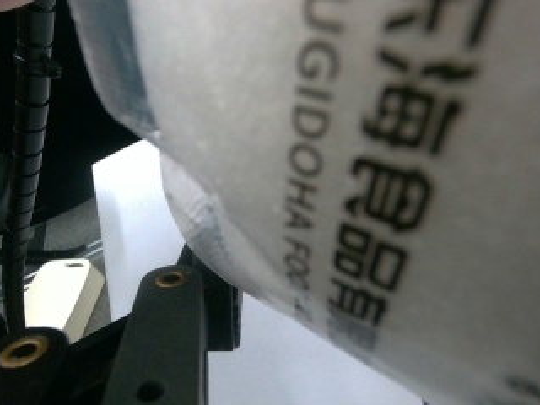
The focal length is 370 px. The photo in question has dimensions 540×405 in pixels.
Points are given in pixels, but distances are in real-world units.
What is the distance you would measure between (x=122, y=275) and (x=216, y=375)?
0.110 m

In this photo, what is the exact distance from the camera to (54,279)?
1119 mm

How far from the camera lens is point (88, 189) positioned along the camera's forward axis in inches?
48.42

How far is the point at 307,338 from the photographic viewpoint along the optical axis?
0.202 meters

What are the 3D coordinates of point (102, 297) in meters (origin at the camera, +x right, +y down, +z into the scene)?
(-0.540, 0.307, 1.167)

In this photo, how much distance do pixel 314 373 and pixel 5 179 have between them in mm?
221

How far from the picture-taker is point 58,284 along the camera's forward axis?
1.103 m

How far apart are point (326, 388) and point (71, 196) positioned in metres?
1.266

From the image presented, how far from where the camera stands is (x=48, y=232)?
1364 mm

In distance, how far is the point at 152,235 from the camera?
283mm

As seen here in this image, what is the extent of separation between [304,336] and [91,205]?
1358 millimetres

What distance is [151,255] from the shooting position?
0.889ft

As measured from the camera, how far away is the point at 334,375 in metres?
0.186

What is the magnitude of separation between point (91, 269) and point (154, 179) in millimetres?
967

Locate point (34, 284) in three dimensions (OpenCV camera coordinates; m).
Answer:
(-0.734, 0.255, 1.125)

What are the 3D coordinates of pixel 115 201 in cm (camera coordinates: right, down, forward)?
(-13.7, -0.1, 32.3)

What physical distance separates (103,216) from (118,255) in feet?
0.172

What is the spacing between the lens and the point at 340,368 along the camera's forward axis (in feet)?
0.614
